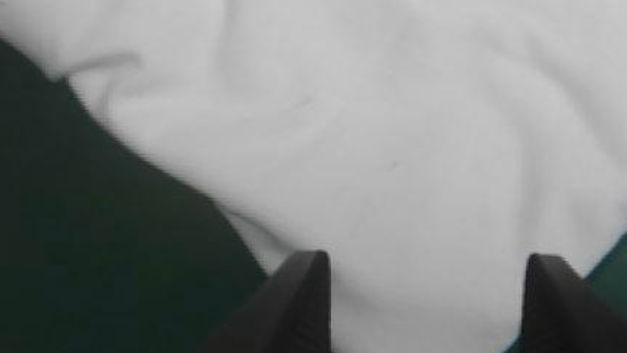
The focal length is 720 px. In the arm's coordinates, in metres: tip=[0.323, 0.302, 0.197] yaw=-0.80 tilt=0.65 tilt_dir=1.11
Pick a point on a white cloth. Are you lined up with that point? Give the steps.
White cloth: at (429, 37)
Spot straight below the gripper: (494, 302)
Error right in the image ≈ -0.017 m
Error up in the image ≈ 0.076 m
Image right, in the arm's axes = (cos(yaw), sin(yaw)) = (cos(-0.80), sin(-0.80)) = (0.697, -0.717)
Image up, in the arm's axes = (-sin(yaw), cos(yaw)) = (0.717, 0.697)
Move = error right * image right + error up * image up = -0.017 * (0.697, -0.717) + 0.076 * (0.717, 0.697) = (0.043, 0.065) m
Target = tip + move = (0.323, 0.302) + (0.043, 0.065) = (0.366, 0.367) m
Length of the move = sqrt(0.043^2 + 0.065^2) = 0.078 m
Lined up (within 0.02 m)? 0.078 >= 0.02, so no
